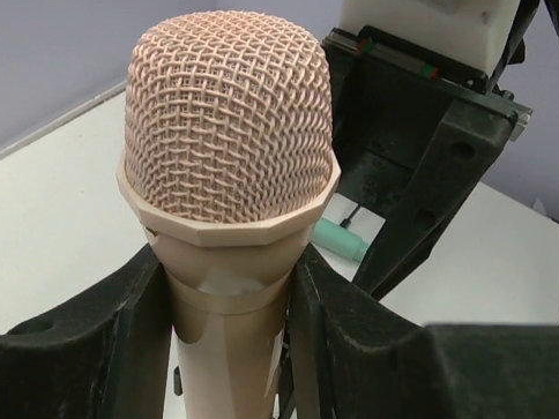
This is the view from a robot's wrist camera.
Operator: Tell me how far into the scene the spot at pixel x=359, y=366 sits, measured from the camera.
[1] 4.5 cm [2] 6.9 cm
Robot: [1]
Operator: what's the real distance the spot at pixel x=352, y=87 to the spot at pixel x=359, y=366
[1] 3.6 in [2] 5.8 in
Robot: [2]
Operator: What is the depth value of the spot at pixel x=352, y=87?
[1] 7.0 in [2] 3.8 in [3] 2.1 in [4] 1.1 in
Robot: [1]
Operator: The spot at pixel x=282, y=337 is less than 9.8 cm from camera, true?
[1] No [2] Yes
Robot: [1]
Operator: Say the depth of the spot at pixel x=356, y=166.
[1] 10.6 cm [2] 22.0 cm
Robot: [2]
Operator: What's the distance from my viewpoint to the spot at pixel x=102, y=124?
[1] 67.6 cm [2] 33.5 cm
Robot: [1]
